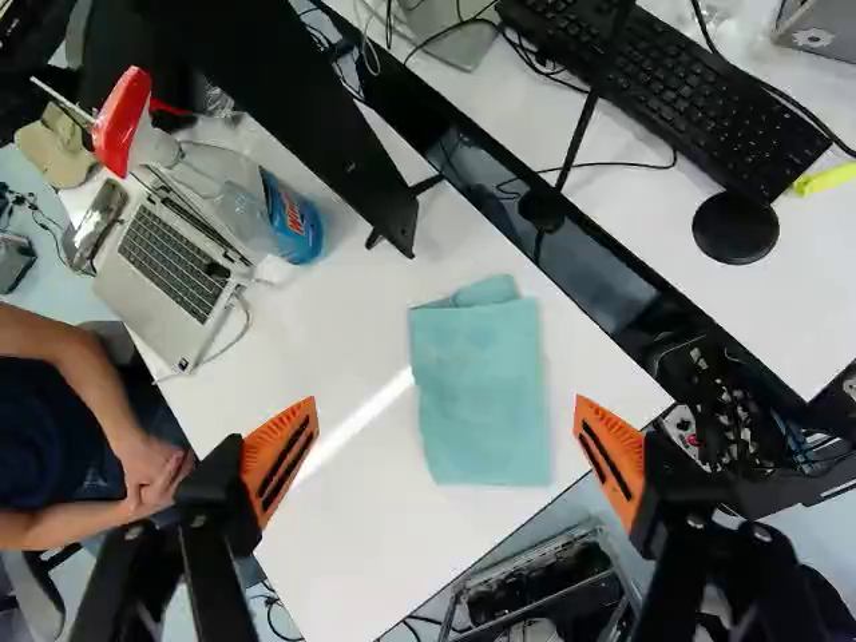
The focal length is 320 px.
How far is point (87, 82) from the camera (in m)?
0.662
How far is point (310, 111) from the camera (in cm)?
21.6
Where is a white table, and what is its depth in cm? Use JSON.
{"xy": [335, 562], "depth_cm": 45.6}
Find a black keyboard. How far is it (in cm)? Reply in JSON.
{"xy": [669, 88], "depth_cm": 38.3}
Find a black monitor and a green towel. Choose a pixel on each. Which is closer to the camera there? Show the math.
Black monitor: at (289, 115), depth ≈ 20.0 cm
Green towel: at (484, 387), depth ≈ 41.1 cm
Depths: 20.0 < 41.1
Closer to the camera: black monitor
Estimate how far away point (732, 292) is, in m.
0.371
